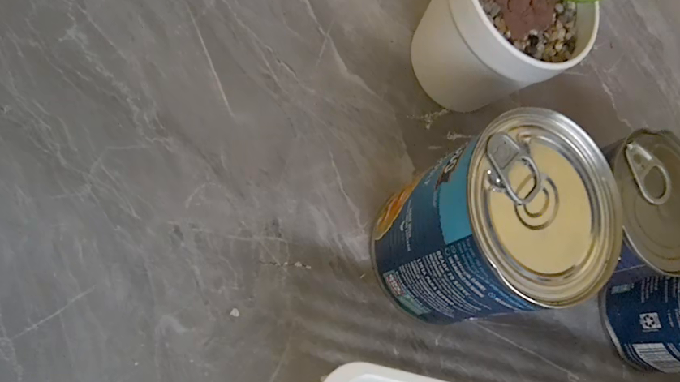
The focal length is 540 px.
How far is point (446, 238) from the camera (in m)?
0.244
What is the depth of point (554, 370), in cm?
36.3
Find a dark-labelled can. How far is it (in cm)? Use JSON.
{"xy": [498, 238], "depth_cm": 23.2}
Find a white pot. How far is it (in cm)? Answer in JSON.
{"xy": [471, 69], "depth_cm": 31.1}
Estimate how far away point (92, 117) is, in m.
0.273
